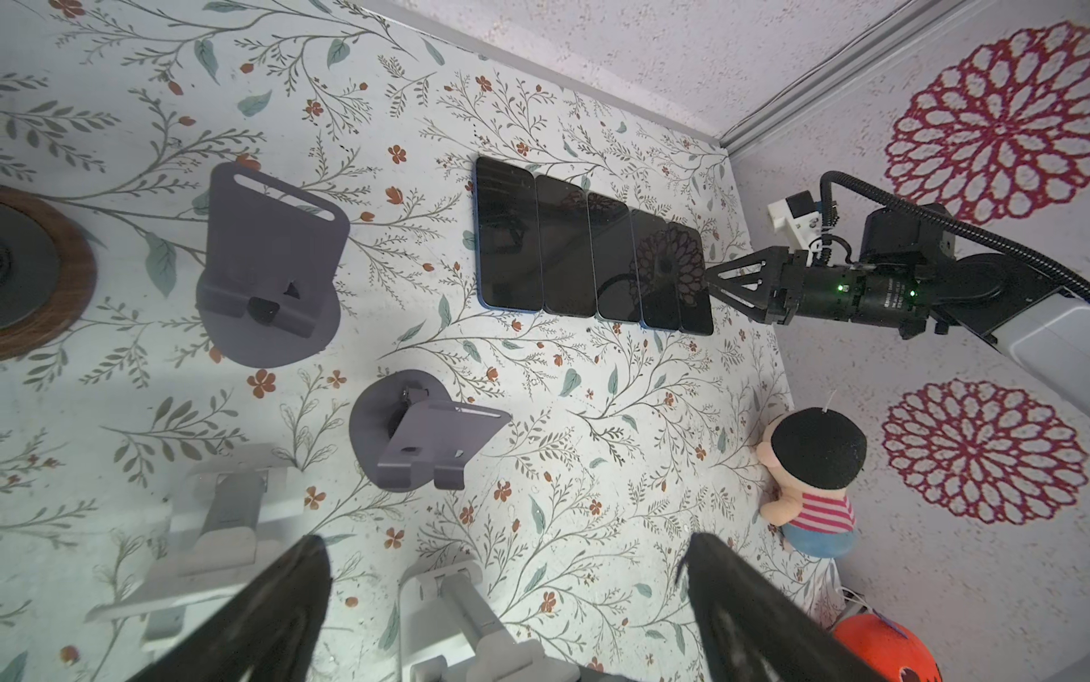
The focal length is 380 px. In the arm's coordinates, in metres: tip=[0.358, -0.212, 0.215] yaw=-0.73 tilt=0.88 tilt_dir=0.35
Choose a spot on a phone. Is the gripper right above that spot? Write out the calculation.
Phone: pixel (508, 235)
Where the gripper would land: (358, 492)
Error right in the picture ≈ 0.115 m
Error up in the picture ≈ 0.218 m
Picture right, in the arm's axes = (cos(yaw), sin(yaw)) = (cos(-0.73), sin(-0.73)) = (0.745, -0.667)
Picture up, in the arm's axes = (-sin(yaw), cos(yaw)) = (0.667, 0.745)
Move = error right × picture right + error up × picture up = 0.115 × (0.745, -0.667) + 0.218 × (0.667, 0.745) = (0.231, 0.086) m
Target = tip + move = (0.358, -0.212) + (0.231, 0.086) = (0.589, -0.126) m
Distance to move = √(0.231² + 0.086²) = 0.246 m
Lined up (within 0.02 m)? 0.246 ≥ 0.02, so no
